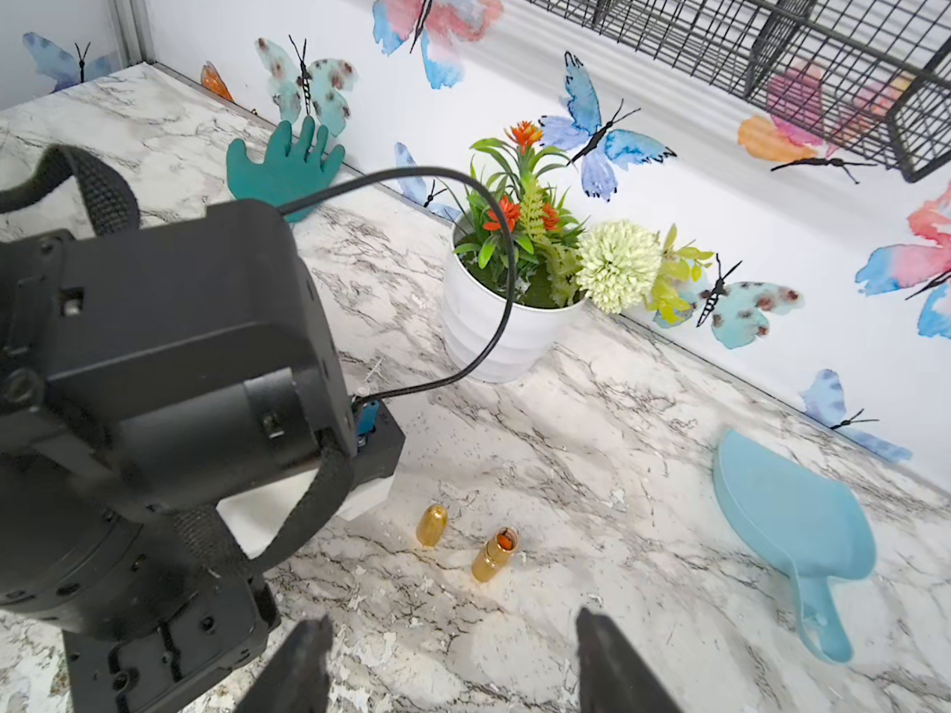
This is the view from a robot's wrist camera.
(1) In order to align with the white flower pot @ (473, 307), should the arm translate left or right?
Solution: right
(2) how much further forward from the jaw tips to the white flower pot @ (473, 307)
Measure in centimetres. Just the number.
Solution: 32
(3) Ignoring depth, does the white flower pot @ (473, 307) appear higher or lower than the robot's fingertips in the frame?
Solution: higher
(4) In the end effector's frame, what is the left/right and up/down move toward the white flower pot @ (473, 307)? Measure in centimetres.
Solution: right 2, down 6
